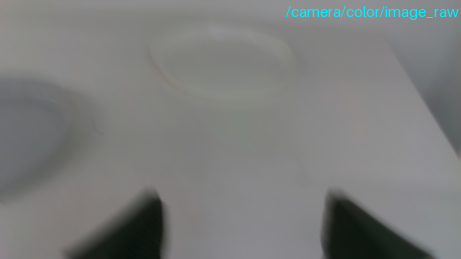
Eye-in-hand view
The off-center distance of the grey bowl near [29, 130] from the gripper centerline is 210 mm left.
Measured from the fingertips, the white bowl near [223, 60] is 363 mm away.
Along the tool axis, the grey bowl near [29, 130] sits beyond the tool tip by 208 mm.
